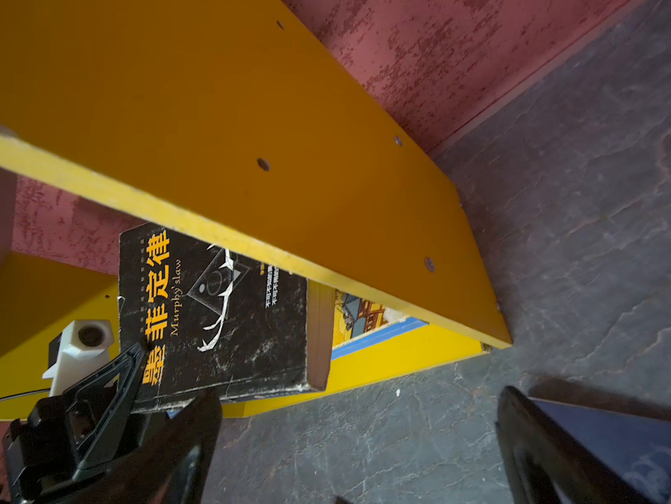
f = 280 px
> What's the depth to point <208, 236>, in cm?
Approximately 9.9 centimeters.
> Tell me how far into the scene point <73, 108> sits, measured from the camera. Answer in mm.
Maybe 79 millimeters.
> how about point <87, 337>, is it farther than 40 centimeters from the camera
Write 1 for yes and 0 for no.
0
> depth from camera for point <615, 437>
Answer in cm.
Looks like 18.7 centimeters.
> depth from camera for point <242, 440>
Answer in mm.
Roughly 551 millimeters from the viewpoint.
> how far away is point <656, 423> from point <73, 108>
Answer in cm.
Around 33.3 centimeters.
